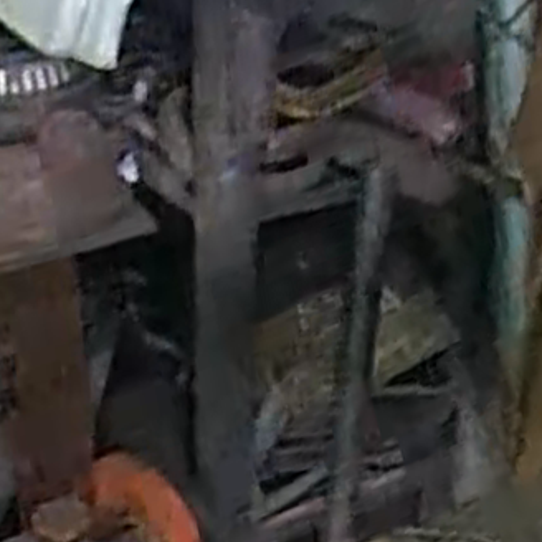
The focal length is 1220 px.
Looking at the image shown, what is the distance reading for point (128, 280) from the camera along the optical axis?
162.6 centimetres

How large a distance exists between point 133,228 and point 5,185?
0.17m

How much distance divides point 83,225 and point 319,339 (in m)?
0.35

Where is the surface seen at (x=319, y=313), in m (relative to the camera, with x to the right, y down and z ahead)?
(0.063, 0.055, 1.572)

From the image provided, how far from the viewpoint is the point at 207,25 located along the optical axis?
50.99 inches

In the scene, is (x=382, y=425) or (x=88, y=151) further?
(x=382, y=425)

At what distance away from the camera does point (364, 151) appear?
4.472ft

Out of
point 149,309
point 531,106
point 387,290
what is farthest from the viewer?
point 149,309

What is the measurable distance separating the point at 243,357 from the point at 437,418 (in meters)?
0.26

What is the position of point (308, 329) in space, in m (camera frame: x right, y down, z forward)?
(0.048, 0.076, 1.571)

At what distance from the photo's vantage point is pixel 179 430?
1.74m

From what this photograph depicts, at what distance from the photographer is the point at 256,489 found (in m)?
1.52

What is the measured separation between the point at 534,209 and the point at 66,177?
507mm

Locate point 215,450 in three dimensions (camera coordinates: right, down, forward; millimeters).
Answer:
(-70, 226, 1528)

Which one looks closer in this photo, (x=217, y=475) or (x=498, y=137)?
(x=498, y=137)

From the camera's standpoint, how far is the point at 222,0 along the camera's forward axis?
1262 millimetres

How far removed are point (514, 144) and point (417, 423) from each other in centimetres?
46.0

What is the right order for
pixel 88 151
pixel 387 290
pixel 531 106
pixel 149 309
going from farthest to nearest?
1. pixel 149 309
2. pixel 387 290
3. pixel 88 151
4. pixel 531 106

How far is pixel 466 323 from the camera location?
1530 mm

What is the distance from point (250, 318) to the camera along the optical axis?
5.349 feet

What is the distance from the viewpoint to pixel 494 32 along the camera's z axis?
1287 millimetres

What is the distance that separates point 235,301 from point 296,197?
0.25m

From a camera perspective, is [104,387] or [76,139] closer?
[76,139]
